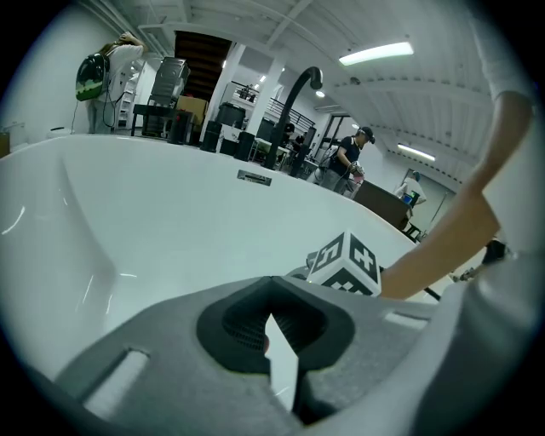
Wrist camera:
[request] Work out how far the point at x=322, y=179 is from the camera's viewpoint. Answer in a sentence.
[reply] The camera sees the point at x=322, y=179 at a depth of 1.75 m.
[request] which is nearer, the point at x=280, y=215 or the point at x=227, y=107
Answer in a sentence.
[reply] Weighing the point at x=280, y=215 against the point at x=227, y=107 for camera distance, the nearer is the point at x=280, y=215.
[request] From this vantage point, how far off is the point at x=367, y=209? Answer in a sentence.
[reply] The point at x=367, y=209 appears at a camera distance of 0.70 m.
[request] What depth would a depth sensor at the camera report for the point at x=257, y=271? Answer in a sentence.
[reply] The camera is separated from the point at x=257, y=271 by 0.55 m.
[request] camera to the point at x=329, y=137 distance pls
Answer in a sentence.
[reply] Along the camera's viewing axis, the point at x=329, y=137 is 7.72 m out.
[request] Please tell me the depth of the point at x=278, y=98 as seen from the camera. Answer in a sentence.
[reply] The z-distance from the camera to the point at x=278, y=98 is 6.84 m.
